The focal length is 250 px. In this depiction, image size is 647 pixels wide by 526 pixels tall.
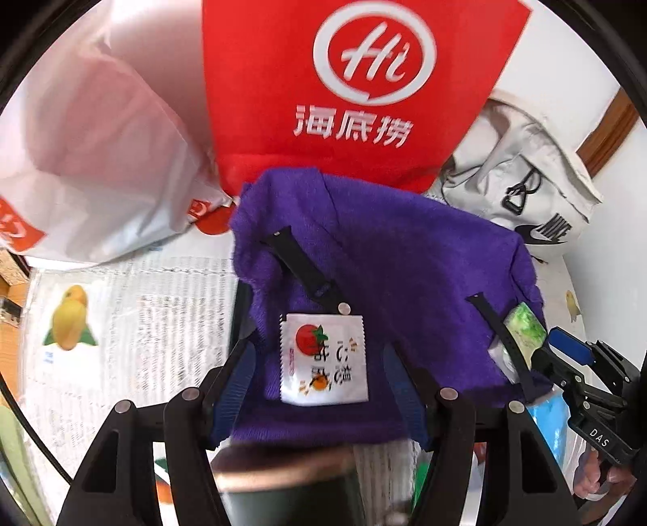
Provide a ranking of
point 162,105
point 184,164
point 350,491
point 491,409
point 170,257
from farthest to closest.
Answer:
point 170,257 → point 184,164 → point 162,105 → point 350,491 → point 491,409

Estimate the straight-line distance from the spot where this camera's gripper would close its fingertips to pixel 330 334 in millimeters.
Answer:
43

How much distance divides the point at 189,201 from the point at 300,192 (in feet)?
0.33

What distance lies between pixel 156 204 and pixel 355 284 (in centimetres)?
17.4

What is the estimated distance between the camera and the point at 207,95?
0.13 metres

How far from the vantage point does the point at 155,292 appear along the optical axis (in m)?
0.17

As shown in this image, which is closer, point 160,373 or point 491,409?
point 491,409

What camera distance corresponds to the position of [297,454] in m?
0.11

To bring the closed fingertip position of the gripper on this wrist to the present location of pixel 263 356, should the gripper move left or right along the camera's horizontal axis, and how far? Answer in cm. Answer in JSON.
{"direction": "left", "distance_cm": 3.8}

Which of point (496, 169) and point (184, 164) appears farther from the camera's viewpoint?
point (496, 169)

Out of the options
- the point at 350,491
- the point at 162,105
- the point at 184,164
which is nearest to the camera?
the point at 350,491

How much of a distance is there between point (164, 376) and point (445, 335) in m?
0.24

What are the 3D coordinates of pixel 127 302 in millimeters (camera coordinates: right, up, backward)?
(-163, -18, -165)

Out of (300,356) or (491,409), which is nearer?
(491,409)

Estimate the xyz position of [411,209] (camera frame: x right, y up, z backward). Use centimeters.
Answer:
(9.1, 7.1, -22.7)

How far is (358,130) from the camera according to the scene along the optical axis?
0.560 ft

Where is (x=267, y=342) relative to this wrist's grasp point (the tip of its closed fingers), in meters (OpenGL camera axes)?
(-0.034, -0.006, -0.030)

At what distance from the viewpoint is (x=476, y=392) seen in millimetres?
185

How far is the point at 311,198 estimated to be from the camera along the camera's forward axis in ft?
0.67

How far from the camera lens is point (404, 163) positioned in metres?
0.21

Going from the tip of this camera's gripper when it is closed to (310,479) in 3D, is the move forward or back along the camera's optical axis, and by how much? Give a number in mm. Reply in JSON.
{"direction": "back", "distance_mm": 37}

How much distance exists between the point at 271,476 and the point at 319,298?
0.13 metres

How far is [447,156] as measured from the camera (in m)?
0.20

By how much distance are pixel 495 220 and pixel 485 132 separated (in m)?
0.11

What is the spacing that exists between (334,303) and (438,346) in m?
0.10

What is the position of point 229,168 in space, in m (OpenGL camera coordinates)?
(-0.081, 0.101, -0.196)

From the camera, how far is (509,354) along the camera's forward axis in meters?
0.18
